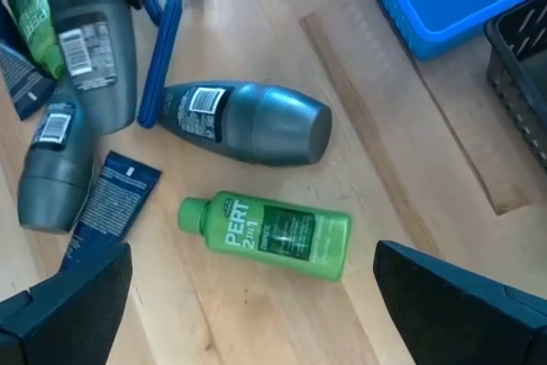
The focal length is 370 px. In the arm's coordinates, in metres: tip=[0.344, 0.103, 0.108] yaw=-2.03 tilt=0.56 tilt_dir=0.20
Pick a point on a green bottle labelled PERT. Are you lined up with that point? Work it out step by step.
Green bottle labelled PERT: pixel (270, 234)
Going straight down, the gripper lands at: (310, 248)
Offset right in the picture ≈ -0.022 m
Offset up in the picture ≈ 0.008 m
Picture right, in the arm's axes = (cos(yaw), sin(yaw)) = (cos(-2.03), sin(-2.03)) = (-0.443, -0.896)
Picture up, in the arm's axes = (-sin(yaw), cos(yaw)) = (0.896, -0.443)
Move = offset right * picture right + offset up * picture up = -0.022 * (-0.443, -0.896) + 0.008 * (0.896, -0.443) = (0.017, 0.016) m
Goal = tip + move = (0.344, 0.103) + (0.017, 0.016) = (0.361, 0.119) m
Length of the move = sqrt(0.017^2 + 0.016^2) = 0.023 m
Lined up (within 0.02 m)? 0.023 >= 0.02, so no
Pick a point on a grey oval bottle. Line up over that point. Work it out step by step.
Grey oval bottle: pixel (240, 118)
Going straight down, the gripper lands at: (310, 248)
Offset right in the picture ≈ -0.033 m
Offset up in the picture ≈ 0.069 m
Picture right, in the arm's axes = (cos(yaw), sin(yaw)) = (cos(-2.03), sin(-2.03)) = (-0.443, -0.896)
Picture up, in the arm's axes = (-sin(yaw), cos(yaw)) = (0.896, -0.443)
Move = offset right * picture right + offset up * picture up = -0.033 * (-0.443, -0.896) + 0.069 * (0.896, -0.443) = (0.076, -0.001) m
Goal = tip + move = (0.344, 0.103) + (0.076, -0.001) = (0.420, 0.102) m
Length of the move = sqrt(0.076^2 + (-0.001)^2) = 0.076 m
Already lined up (within 0.02 m)? 0.076 >= 0.02, so no
